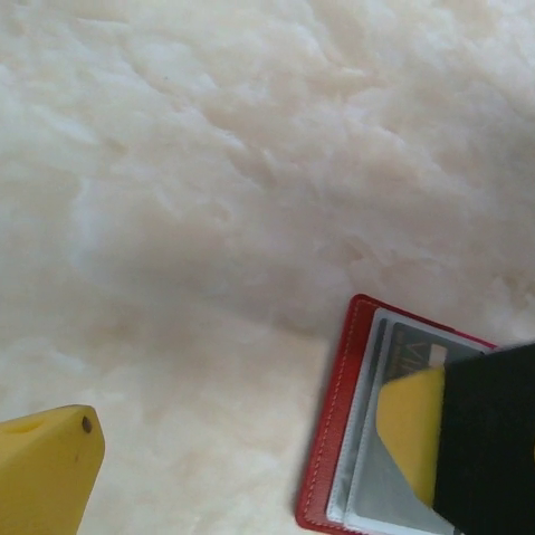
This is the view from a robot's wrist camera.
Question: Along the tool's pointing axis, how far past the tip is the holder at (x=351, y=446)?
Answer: 2.7 in

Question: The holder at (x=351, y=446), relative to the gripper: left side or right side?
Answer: Right

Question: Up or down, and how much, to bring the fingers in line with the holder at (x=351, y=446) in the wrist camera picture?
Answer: 3.1 in down

